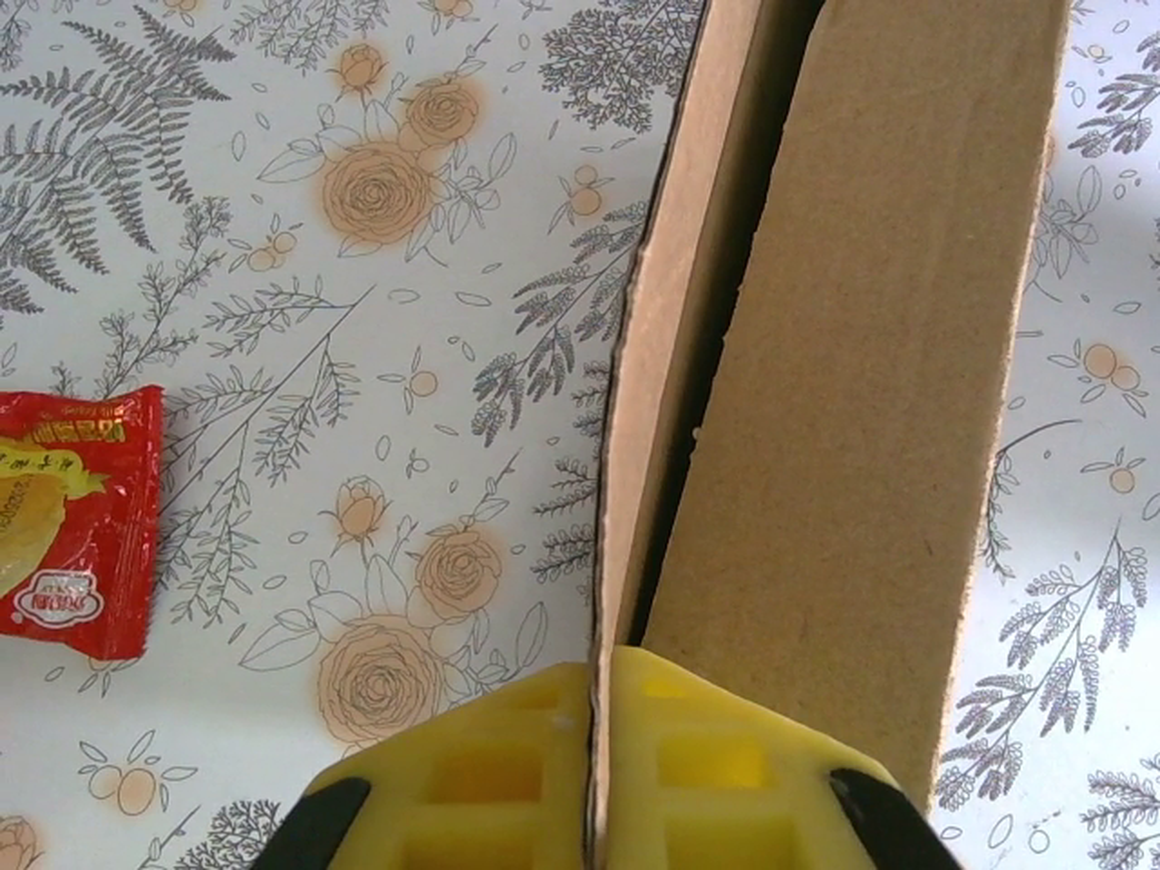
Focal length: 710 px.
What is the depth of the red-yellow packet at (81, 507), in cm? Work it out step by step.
Real size ≈ 8.0 cm
Endpoints: (81, 401), (81, 651)
Apparent size = 651 - 401 = 250 px
Depth = focal length · real size / apparent size = 710 · 8.0 / 250 = 22.7 cm
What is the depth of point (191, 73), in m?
0.273
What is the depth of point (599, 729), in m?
0.069
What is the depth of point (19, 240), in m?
0.255
